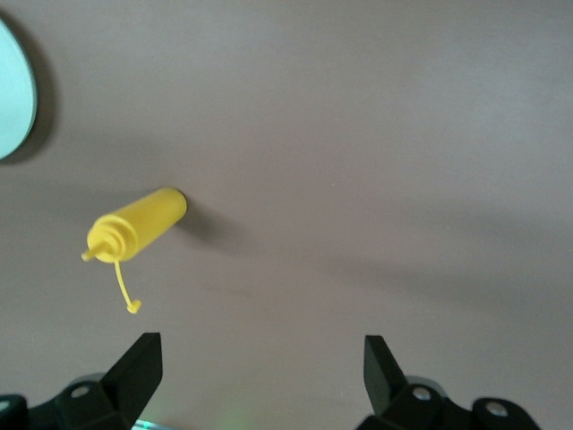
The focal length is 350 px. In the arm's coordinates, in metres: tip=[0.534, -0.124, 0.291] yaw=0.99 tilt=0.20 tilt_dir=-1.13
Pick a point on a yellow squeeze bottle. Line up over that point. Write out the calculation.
Yellow squeeze bottle: pixel (120, 233)
Going straight down, the gripper lands at: (301, 199)
Error right in the picture ≈ -0.164 m
Error up in the picture ≈ -0.004 m
Picture right, in the arm's axes = (cos(yaw), sin(yaw)) = (cos(0.99), sin(0.99)) = (0.549, 0.836)
Picture up, in the arm's axes = (-sin(yaw), cos(yaw)) = (-0.836, 0.549)
Move = error right · picture right + error up · picture up = -0.164 · (0.549, 0.836) + (-0.004) · (-0.836, 0.549) = (-0.087, -0.139) m
New position = tip + move = (0.534, -0.124) + (-0.087, -0.139) = (0.447, -0.263) m
Distance to move = √((-0.087)² + (-0.139)²) = 0.164 m
Lined up already (within 0.02 m)? 0.164 ≥ 0.02, so no
